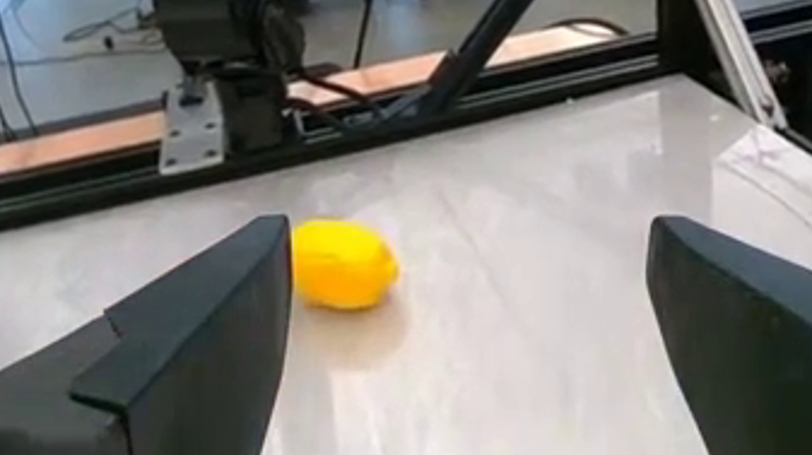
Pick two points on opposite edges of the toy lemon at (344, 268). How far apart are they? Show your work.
Real size ~ 4.9 cm
Edge pixels: (344, 222), (344, 309)
Size in pixels = 309 - 222 = 87 px
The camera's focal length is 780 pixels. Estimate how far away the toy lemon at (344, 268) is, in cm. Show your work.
Distance = focal length * real size / size in pixels = 780 * 4.9 / 87 = 43.9 cm
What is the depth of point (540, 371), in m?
0.387
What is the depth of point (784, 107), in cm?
70.0
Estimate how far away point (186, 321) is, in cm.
7.3
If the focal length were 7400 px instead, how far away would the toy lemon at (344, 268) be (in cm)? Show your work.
Distance = focal length * real size / size in pixels = 7400 * 4.9 / 87 = 416.8 cm
